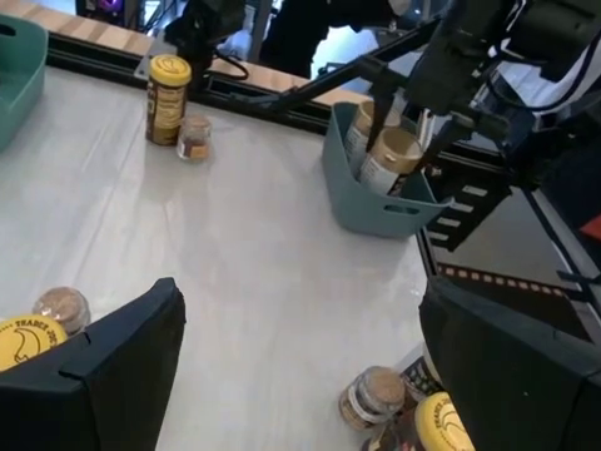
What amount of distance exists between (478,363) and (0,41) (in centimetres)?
65.8

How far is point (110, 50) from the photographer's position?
63.5 cm

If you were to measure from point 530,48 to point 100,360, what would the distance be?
1.530ft

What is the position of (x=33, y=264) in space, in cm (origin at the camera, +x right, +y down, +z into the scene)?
(-25.9, 3.8, 36.8)

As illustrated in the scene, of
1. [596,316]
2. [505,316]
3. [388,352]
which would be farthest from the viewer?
[596,316]

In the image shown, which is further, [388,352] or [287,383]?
[388,352]

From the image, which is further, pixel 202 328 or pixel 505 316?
pixel 202 328

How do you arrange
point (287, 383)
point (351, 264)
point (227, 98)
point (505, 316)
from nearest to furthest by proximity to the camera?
point (505, 316) → point (287, 383) → point (351, 264) → point (227, 98)

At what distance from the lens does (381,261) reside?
0.533m

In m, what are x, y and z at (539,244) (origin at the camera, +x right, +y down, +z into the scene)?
(1.301, 0.108, 2.335)

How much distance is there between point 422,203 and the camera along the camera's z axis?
50.9cm

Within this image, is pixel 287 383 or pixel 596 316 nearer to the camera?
pixel 287 383

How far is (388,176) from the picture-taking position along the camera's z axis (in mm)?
512

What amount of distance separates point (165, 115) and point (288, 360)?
1.104ft

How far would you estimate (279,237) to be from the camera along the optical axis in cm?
50.3

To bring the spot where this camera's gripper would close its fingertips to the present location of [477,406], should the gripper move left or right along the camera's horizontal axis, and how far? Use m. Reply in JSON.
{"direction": "right", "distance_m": 0.035}

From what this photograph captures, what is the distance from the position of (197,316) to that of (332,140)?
324mm

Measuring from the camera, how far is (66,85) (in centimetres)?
56.4

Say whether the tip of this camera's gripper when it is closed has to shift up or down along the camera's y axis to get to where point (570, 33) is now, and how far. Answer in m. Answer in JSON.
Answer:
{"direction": "up", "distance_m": 0.192}

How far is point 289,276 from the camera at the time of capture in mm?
467

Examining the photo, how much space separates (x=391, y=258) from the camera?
543mm

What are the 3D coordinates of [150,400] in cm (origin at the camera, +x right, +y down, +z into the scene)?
(-3.0, 3.5, 7.9)

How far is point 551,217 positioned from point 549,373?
2919 mm

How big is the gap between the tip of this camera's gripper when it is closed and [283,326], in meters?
0.322

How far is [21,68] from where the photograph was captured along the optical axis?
20.63 inches

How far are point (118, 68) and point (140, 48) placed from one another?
4.15 inches

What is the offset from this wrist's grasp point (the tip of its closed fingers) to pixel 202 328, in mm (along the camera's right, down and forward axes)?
(-96, 80, 276)
